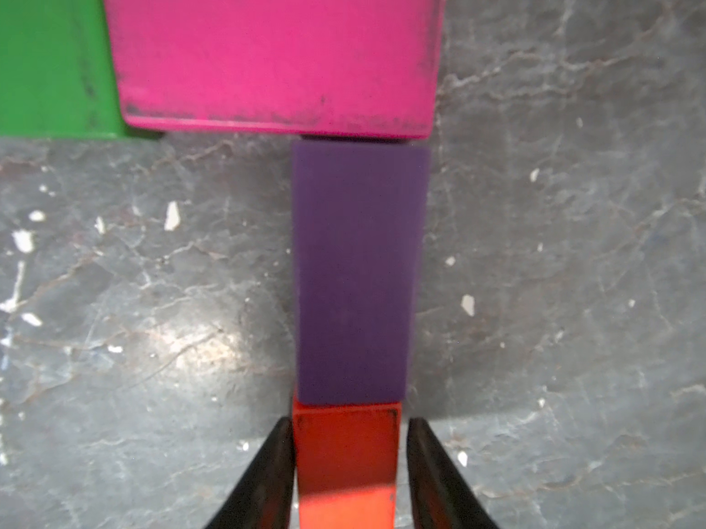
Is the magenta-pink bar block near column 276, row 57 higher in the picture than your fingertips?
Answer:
Yes.
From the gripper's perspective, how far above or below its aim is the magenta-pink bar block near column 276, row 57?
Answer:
Up: 93 mm.
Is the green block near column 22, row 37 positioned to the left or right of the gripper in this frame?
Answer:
Left.
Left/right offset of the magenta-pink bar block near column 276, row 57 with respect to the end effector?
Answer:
Left: 15 mm.
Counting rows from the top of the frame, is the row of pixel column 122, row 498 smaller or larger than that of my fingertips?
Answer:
Larger.
